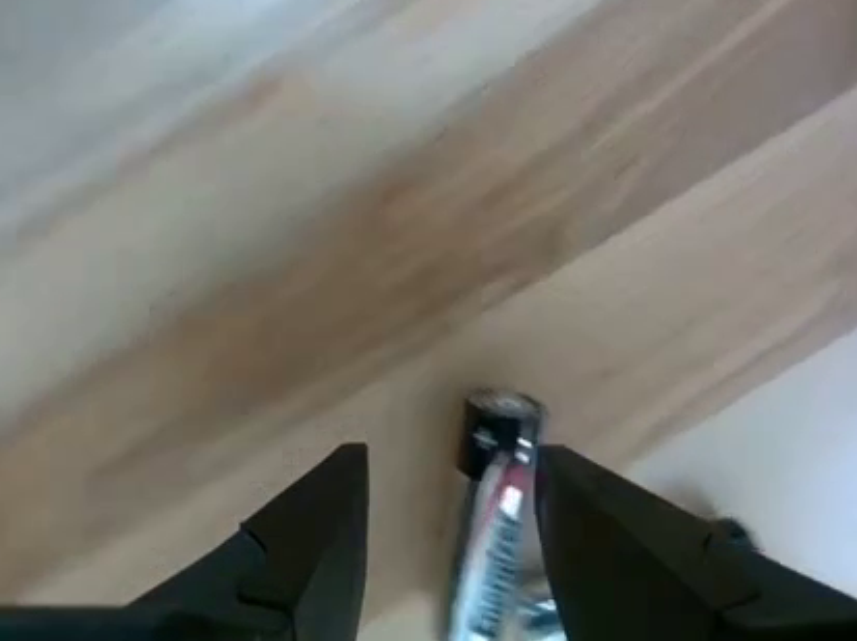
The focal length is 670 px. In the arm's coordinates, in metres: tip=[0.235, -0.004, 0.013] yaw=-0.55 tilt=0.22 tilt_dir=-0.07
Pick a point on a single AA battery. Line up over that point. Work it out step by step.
Single AA battery: pixel (488, 525)
Where the gripper would land: (422, 443)
Error right in the image ≈ 0.011 m
Error up in the image ≈ -0.014 m
Image right, in the arm's axes = (cos(yaw), sin(yaw)) = (cos(-0.55), sin(-0.55)) = (0.853, -0.523)
Image up, in the arm's axes = (-sin(yaw), cos(yaw)) = (0.523, 0.853)
Move = error right × image right + error up × image up = 0.011 × (0.853, -0.523) + (-0.014) × (0.523, 0.853) = (0.002, -0.018) m
Goal = tip + move = (0.235, -0.004) + (0.002, -0.018) = (0.237, -0.022) m
Distance to move = √(0.002² + (-0.018)²) = 0.018 m
Lined up before the move (within 0.02 m)? 0.018 < 0.02, so yes
